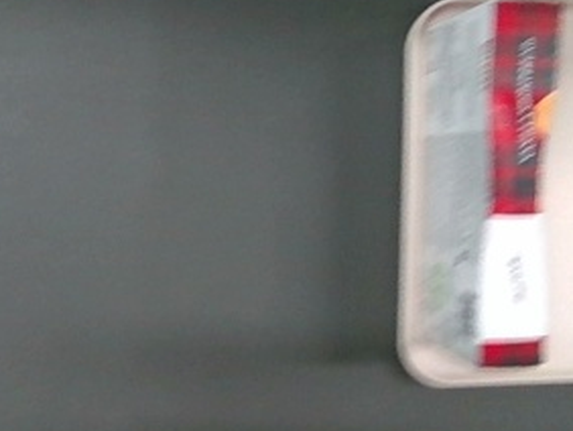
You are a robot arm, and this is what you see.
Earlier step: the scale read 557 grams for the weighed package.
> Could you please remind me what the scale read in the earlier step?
The scale read 557 grams.
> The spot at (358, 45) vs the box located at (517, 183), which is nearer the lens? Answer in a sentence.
Between the spot at (358, 45) and the box located at (517, 183), the one that comes first in depth is the box located at (517, 183).
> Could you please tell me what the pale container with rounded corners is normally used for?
It is normally used for holding or carrying items.
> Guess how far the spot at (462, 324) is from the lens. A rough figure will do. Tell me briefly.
The depth at the spot at (462, 324) is 21 inches.
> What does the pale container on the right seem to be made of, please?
Most likely plastic
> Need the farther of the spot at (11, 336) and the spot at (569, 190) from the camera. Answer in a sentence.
Of the spot at (11, 336) and the spot at (569, 190), the one with the larger depth is the spot at (569, 190).
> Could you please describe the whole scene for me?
A pale, shallow tray with rounded corners sits at the right side of the view on a plain dark grey surface. Inside it is a long package with a grey side and a red and black plaid side that has a white patch, and a bit of something orange is next to it. The picture is somewhat blurry, and the left part of the surface is empty.
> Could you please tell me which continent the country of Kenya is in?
Africa
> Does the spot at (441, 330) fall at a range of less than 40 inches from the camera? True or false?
true
